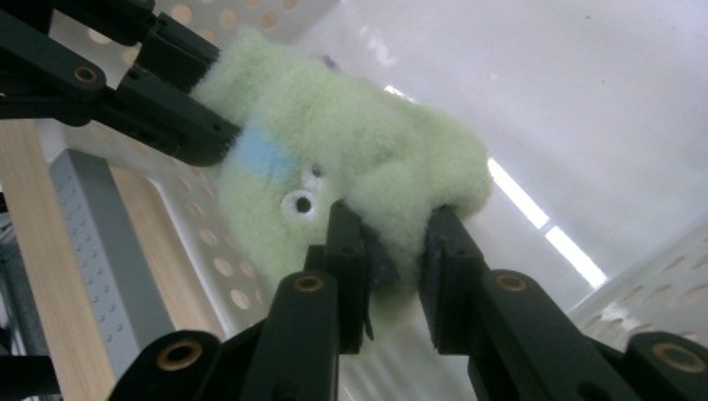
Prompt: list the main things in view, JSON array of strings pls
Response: ["green plush toy", "white perforated basket", "black gripper at the bottom", "second black gripper at upper left", "wooden surface", "grey studded strip"]

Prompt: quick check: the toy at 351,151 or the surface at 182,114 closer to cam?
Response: the toy at 351,151

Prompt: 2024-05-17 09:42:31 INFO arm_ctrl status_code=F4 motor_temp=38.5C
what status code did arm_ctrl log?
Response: Status code F4

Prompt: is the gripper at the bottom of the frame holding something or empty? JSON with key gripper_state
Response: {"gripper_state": "holding something"}

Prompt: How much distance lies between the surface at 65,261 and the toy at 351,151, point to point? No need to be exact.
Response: ~0.23 meters

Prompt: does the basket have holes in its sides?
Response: Yes, its sides have rows of round holes.

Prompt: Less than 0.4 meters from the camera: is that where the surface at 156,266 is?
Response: yes

